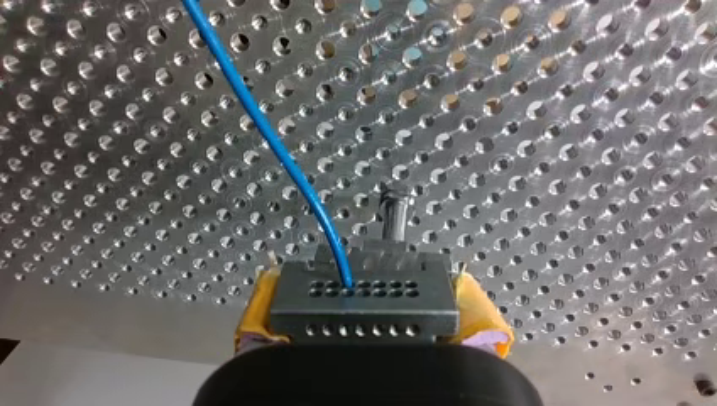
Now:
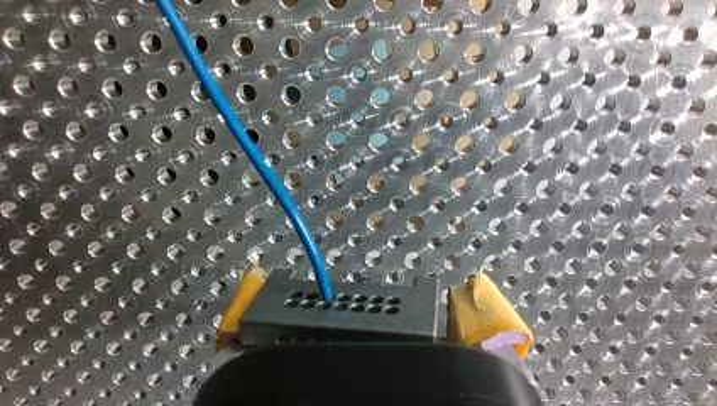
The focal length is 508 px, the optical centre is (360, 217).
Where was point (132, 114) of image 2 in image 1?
[169, 17]
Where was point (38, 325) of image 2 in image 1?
[95, 210]
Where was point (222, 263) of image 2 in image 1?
[258, 167]
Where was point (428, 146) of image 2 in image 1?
[463, 64]
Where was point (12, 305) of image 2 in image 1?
[71, 191]
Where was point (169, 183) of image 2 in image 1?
[207, 88]
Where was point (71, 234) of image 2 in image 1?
[119, 131]
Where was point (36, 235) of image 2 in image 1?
[87, 131]
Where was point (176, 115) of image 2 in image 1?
[211, 21]
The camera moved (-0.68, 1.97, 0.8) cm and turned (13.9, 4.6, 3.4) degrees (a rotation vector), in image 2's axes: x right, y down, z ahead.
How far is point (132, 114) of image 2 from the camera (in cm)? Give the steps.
In image 1: (169, 17)
Lens distortion: small
With the camera's turn undone = (169, 17) rotated by (-13.9, -4.6, -3.4) degrees = (126, 157)
Shift in y = 157 − 114 = 43 px
Pixels from centre = 157 − 217 = -60 px
Depth = (focal length × move down − pixels from centre × move ahead) / shift = (508 × 1.97 − (-60) × 0.8) / 43 = (1000.76 − (-48)) / 43 = 1048.76 / 43 = 24.4 cm
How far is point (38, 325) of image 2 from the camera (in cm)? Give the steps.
In image 1: (95, 210)
Lens distortion: small
With the camera's turn undone = (95, 210) rotated by (-13.9, -4.6, -3.4) degrees = (35, 357)
Shift in y = 357 − 325 = 32 px
Pixels from centre = 357 − 217 = 140 px
Depth = (focal length × move down − pixels from centre × move ahead) / shift = (508 × 1.97 − 140 × 0.8) / 32 = (1000.76 − 112) / 32 = 888.76 / 32 = 27.8 cm
